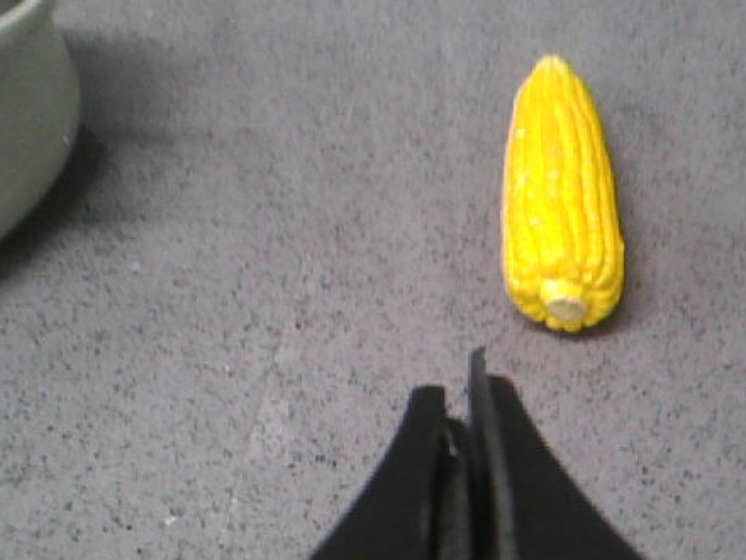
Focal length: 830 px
In the real world, how wide is the corn, in centimeters?
4.7
From this vantage point, how far off is the corn, in centimeters?
34.0
